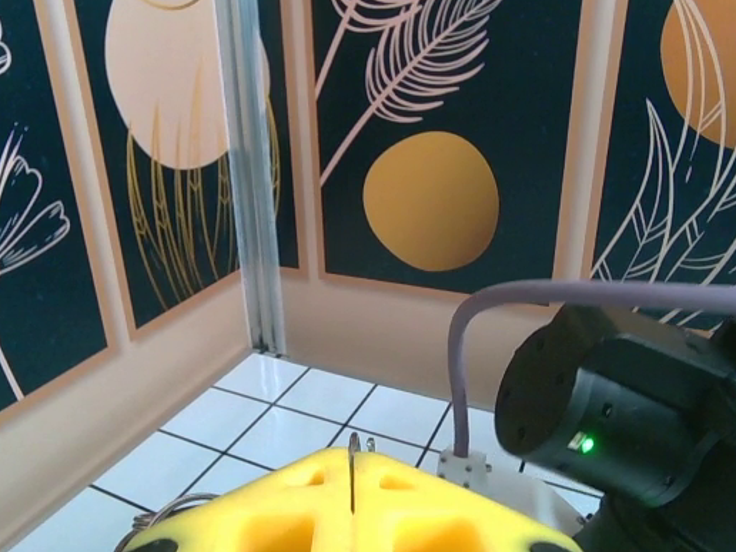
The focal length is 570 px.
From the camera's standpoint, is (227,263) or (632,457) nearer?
(632,457)

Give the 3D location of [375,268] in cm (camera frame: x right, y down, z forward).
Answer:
(1.0, -1.0, 78.0)

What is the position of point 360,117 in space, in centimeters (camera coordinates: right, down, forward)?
(-1.0, -19.9, 70.9)

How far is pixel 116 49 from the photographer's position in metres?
0.567

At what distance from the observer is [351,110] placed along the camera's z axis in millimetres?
710

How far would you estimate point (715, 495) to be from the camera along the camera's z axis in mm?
225

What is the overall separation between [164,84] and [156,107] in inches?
1.22

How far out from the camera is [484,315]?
2.413 ft

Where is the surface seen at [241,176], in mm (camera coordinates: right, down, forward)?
(-176, -139, 779)

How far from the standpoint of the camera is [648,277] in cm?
64.4

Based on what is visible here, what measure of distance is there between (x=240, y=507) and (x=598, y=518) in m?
0.249

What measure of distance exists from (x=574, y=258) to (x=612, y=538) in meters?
0.455

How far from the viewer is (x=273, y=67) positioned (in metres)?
0.731

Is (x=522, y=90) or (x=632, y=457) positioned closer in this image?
(x=632, y=457)

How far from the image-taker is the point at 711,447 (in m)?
0.218

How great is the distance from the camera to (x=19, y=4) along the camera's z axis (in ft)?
1.533

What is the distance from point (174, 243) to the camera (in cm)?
68.9

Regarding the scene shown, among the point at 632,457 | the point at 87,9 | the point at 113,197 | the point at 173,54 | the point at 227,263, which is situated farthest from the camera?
the point at 227,263

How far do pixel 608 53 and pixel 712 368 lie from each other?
46.6cm

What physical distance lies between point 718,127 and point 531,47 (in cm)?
20.0

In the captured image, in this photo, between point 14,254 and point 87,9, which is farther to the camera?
point 87,9

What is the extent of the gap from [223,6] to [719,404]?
2.274 feet

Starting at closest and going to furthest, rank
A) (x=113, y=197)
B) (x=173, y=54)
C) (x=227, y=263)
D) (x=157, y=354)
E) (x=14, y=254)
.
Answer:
(x=14, y=254) → (x=113, y=197) → (x=173, y=54) → (x=157, y=354) → (x=227, y=263)
